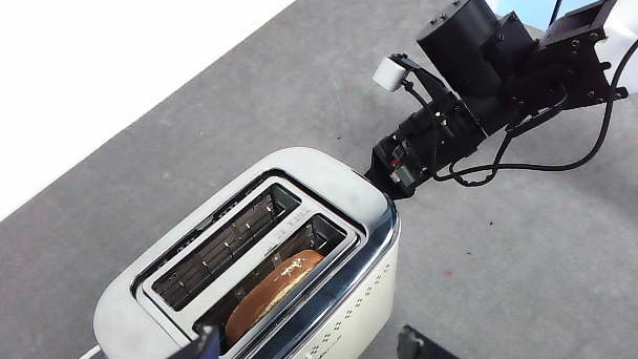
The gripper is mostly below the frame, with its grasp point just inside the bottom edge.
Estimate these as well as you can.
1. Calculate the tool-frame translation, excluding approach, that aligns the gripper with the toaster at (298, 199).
Left by 1.0 cm and down by 3.5 cm
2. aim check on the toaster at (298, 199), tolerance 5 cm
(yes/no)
Yes
